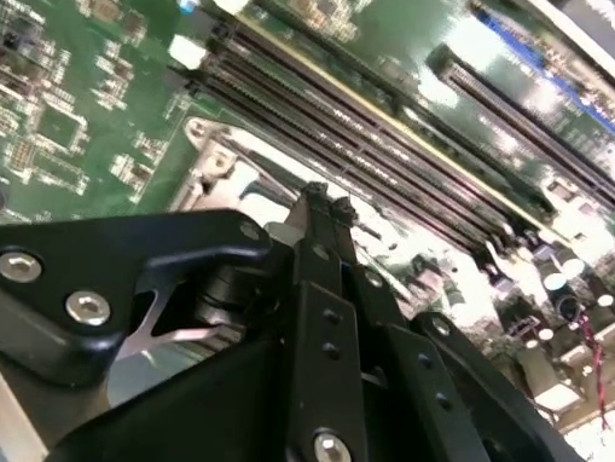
[request] Tell me the distance from the viewpoint to the surface at (546,217).
[reply] 17.4 cm
[request] Tell me the distance from the viewpoint to the surface at (7,35).
[reply] 15.2 cm
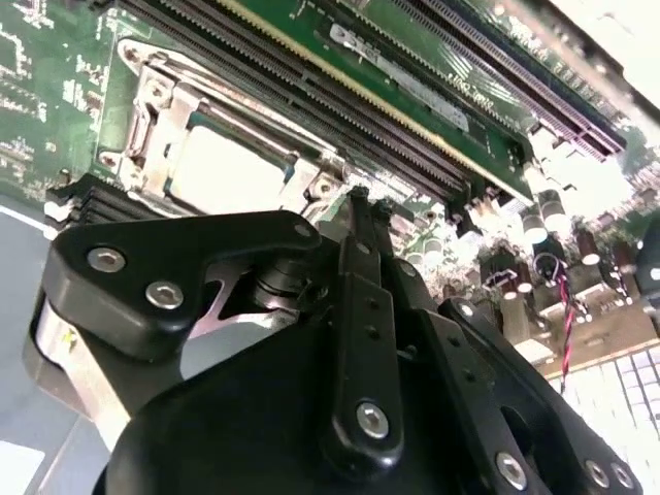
[request] Tell me the distance from the viewpoint to the surface at (128,235).
[reply] 8.0 cm
[request] Tell me the distance from the viewpoint to the surface at (169,252).
[reply] 8.2 cm
